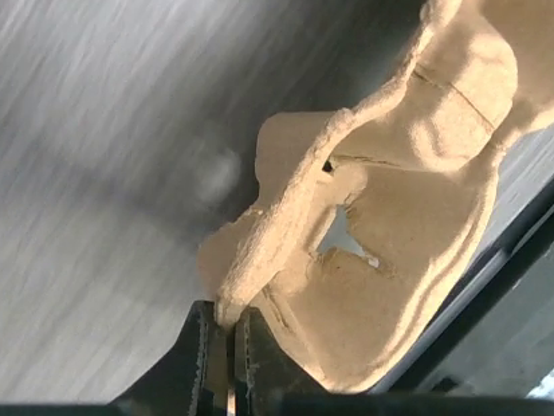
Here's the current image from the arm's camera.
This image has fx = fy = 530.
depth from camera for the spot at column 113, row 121 153 mm
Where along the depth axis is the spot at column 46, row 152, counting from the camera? 148 mm
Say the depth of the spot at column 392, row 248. 182 mm
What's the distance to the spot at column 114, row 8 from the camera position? 141 mm
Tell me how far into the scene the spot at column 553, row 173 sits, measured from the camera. 260 mm
